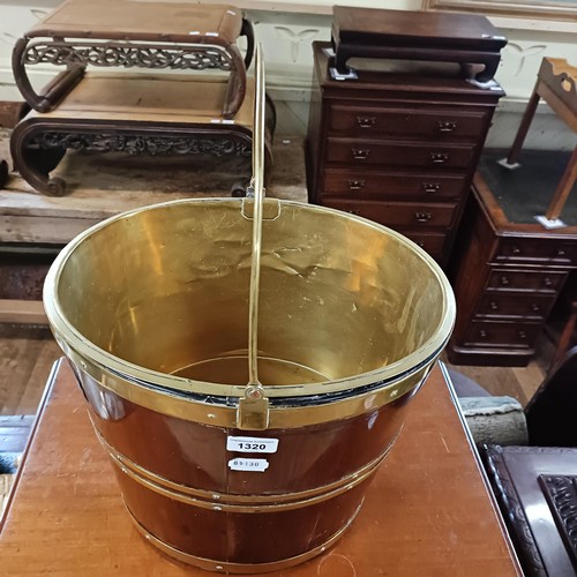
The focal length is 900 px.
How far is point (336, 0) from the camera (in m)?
1.813
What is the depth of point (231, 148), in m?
1.593
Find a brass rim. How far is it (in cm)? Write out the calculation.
Position in the image: (238, 392)
Edges: (47, 316), (446, 341)
Size in pixels = sqrt((446 - 47)^2 + (341 - 316)^2) = 400 px
True size ≈ 38.1 cm
Depth = focal length * true size / size in pixels = 900 * 38.1 / 400 = 85.7 cm
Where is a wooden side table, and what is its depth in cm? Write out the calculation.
Position in the image: (135, 124)
Edges: (10, 140), (269, 124)
Size in pixels = sqrt((269 - 10)^2 + (140 - 124)^2) = 259 px
True size ≈ 46.0 cm
Depth = focal length * true size / size in pixels = 900 * 46.0 / 259 = 159.8 cm
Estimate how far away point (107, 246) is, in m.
1.024
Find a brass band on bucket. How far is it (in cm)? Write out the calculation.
Position in the image: (235, 499)
Edges: (113, 462), (365, 480)
Size in pixels = sqrt((365 - 113)^2 + (480 - 462)^2) = 253 px
True size ≈ 26.1 cm
Depth = focal length * true size / size in pixels = 900 * 26.1 / 253 = 92.8 cm
